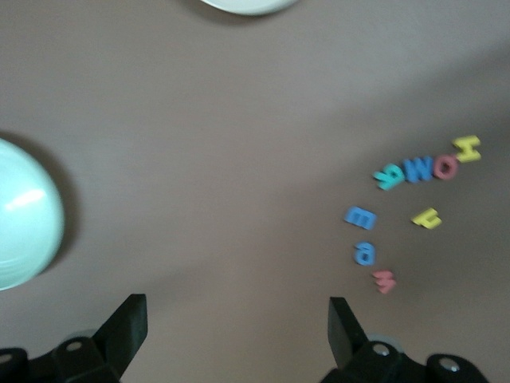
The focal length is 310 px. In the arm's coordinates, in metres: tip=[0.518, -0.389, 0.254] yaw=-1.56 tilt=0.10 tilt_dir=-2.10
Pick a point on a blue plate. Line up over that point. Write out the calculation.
Blue plate: pixel (30, 205)
Where the gripper would land: (234, 214)
Offset right in the image ≈ -0.260 m
Offset up in the image ≈ 0.022 m
Image right, in the arm's axes = (cos(yaw), sin(yaw)) = (cos(-1.56), sin(-1.56)) = (0.011, -1.000)
Image up, in the arm's axes = (-sin(yaw), cos(yaw)) = (1.000, 0.011)
Move = offset right * image right + offset up * image up = -0.260 * (0.011, -1.000) + 0.022 * (1.000, 0.011) = (0.019, 0.260) m
New position = tip + move = (0.518, -0.389) + (0.019, 0.260) = (0.537, -0.129) m
Length of the move = sqrt(0.019^2 + 0.260^2) = 0.261 m
Lined up already (within 0.02 m)? 0.261 >= 0.02, so no
